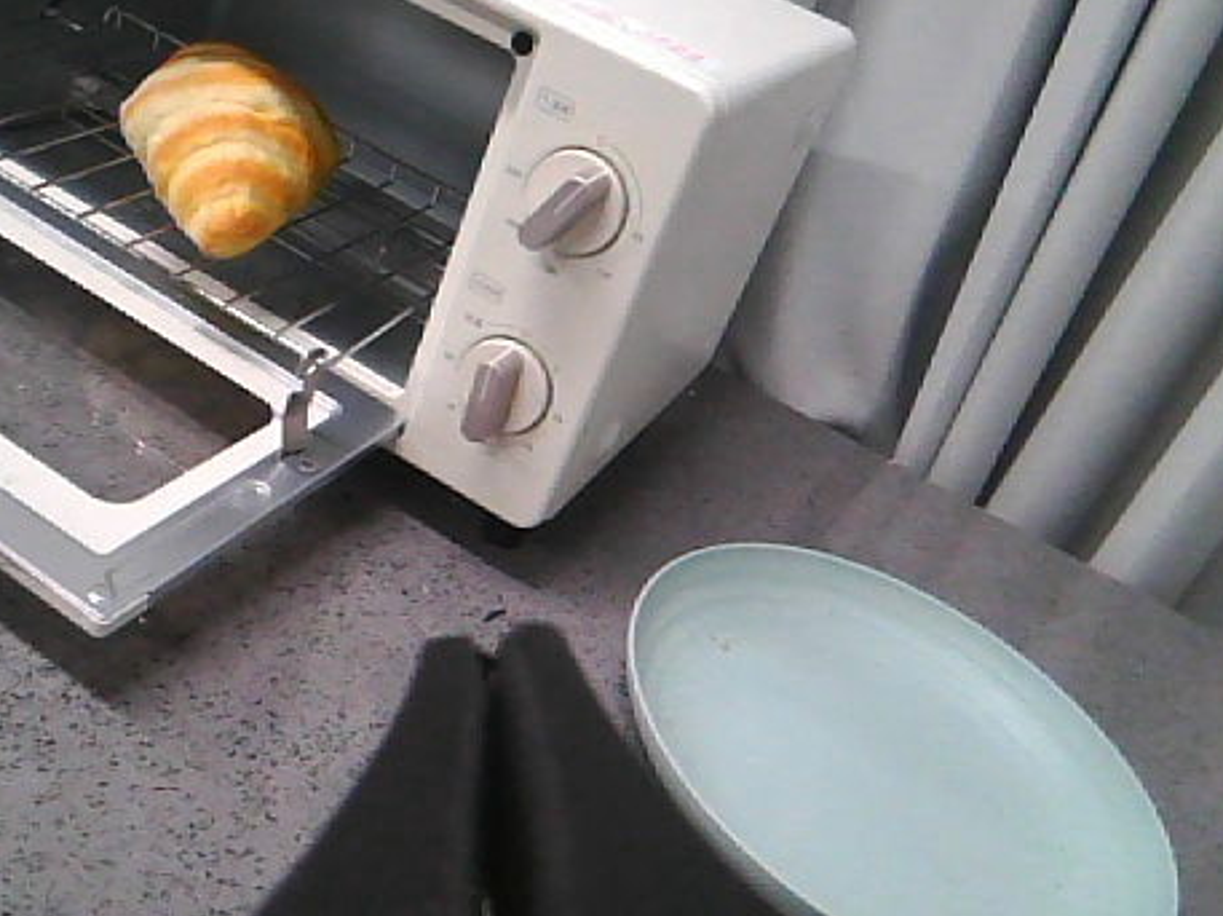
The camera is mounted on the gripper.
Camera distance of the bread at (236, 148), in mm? Depth: 490 millimetres.
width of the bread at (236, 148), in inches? Just about 2.7 inches.
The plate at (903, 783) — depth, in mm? I'd say 468 millimetres.
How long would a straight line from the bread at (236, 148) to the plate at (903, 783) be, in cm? About 33.4 centimetres, straight-line.
